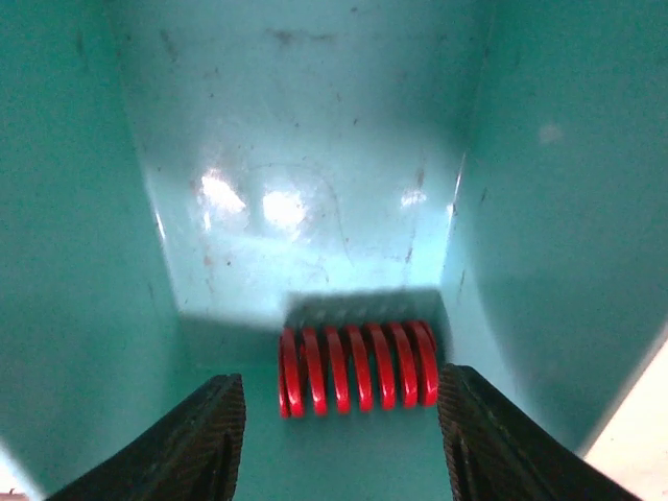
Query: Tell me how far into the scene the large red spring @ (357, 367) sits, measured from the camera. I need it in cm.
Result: Approx. 13.8 cm
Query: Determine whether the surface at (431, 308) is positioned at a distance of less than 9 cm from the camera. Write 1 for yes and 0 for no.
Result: 0
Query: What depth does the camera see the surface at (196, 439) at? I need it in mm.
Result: Approx. 66 mm
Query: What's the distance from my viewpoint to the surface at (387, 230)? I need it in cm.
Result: Approx. 12.9 cm
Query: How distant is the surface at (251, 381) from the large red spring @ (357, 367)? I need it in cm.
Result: Approx. 4.2 cm
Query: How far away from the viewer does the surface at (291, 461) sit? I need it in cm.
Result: Approx. 13.2 cm
